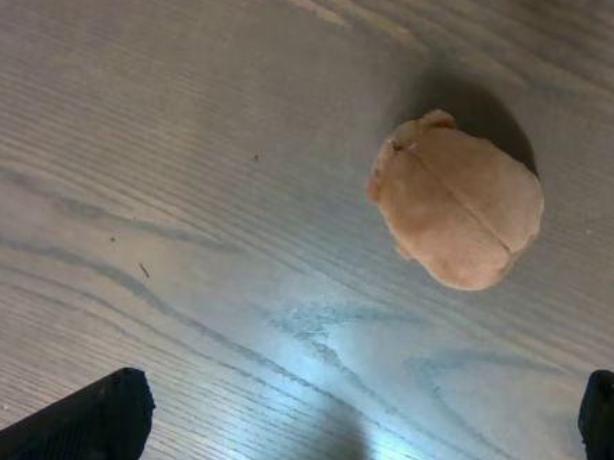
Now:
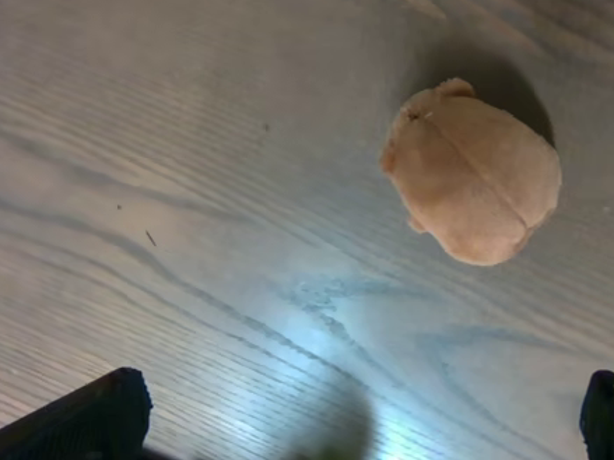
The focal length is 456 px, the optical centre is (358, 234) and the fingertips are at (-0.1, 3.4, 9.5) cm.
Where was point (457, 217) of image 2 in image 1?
[442, 245]
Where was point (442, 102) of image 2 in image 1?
[425, 134]
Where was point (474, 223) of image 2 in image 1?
[459, 250]
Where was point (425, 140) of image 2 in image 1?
[409, 171]
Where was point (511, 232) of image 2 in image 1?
[495, 258]
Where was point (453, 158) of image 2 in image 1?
[437, 189]
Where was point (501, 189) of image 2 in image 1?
[484, 217]
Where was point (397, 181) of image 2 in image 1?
[384, 210]
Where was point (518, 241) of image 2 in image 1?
[502, 266]
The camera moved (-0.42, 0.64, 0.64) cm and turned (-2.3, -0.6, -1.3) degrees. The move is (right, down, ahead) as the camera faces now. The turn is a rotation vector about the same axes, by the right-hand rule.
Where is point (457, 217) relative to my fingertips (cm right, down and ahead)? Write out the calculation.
Match in image 1: (442, 245)
Lens distortion: small
Corrected for the turn = (442, 245) rotated by (2.3, 0.6, 1.3) degrees = (447, 229)
Shift in y = 229 − 217 = 12 px
Pixels from centre = 229 − 234 = -5 px
Depth = (focal length × move down − pixels from centre × move ahead) ÷ shift = (456 × 0.64 − (-5) × 0.64) ÷ 12 = (291.84 − (-3.2)) ÷ 12 = 295.04 ÷ 12 = 24.6 cm
Right of the camera = (x − centre x) × depth ÷ focal length = (457 − 358) × 24.6 ÷ 456 = 5.3 cm
Down from the camera = (y − centre y) × depth ÷ focal length = (217 − 234) × 24.6 ÷ 456 = -0.9 cm
From the fingertips = (right, down, depth) − fingertips = (5.3, -0.9, 24.6) − (-0.1, 3.4, 9.5) = (5.4, -4.3, 15.1) cm
If I closed now, would that point be between the fingertips? no
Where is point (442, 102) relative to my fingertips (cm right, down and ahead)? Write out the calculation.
Match in image 1: (425, 134)
Lens distortion: small
Corrected for the turn = (425, 134) rotated by (2.3, 0.6, 1.3) degrees = (433, 116)
Shift in y = 116 − 102 = 14 px
Pixels from centre = 116 − 234 = -118 px
Depth = (focal length × move down − pixels from centre × move ahead) ÷ shift = (456 × 0.64 − (-118) × 0.64) ÷ 14 = (291.84 − (-75.52)) ÷ 14 = 367.36 ÷ 14 = 26.2 cm
Right of the camera = (x − centre x) × depth ÷ focal length = (442 − 358) × 26.2 ÷ 456 = 4.8 cm
Down from the camera = (y − centre y) × depth ÷ focal length = (102 − 234) × 26.2 ÷ 456 = -7.6 cm
From the fingertips = (right, down, depth) − fingertips = (4.8, -7.6, 26.2) − (-0.1, 3.4, 9.5) = (4.9, -11.0, 16.7) cm
If I closed now, would that point be between the fingertips? no
